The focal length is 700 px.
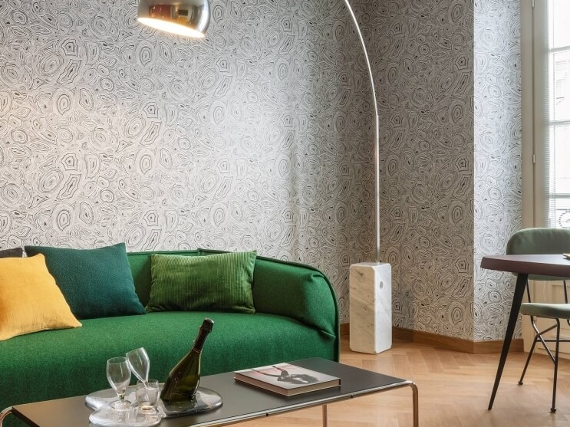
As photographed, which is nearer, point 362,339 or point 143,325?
point 143,325

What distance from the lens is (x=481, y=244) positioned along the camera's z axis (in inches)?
195

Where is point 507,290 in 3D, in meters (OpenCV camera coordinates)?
(1.55, 0.54, 5.07)

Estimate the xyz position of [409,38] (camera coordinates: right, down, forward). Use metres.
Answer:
(0.92, -1.30, 5.29)

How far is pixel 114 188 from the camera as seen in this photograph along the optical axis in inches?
168

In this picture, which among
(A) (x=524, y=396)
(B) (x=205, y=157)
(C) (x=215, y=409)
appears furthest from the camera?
(B) (x=205, y=157)

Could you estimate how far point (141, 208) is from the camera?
172 inches

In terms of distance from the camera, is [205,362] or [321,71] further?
[321,71]

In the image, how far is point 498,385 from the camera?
3.81 m

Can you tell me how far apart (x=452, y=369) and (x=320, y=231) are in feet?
4.64

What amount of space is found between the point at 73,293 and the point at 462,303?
2.74 m

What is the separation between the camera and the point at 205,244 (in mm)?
4676

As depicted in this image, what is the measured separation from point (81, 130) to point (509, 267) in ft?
8.19

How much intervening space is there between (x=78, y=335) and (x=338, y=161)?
110 inches

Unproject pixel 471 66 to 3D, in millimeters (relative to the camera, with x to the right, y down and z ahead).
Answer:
(1259, -1002, 4885)

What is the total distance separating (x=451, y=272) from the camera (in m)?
5.07

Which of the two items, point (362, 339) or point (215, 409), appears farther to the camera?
point (362, 339)

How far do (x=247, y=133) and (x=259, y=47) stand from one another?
62 centimetres

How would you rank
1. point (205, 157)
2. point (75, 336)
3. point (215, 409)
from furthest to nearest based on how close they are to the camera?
point (205, 157) → point (75, 336) → point (215, 409)

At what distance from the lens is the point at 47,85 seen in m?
3.99

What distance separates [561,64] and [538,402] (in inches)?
92.3

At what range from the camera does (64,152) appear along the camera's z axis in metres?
4.05

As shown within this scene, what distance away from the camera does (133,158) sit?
434 cm
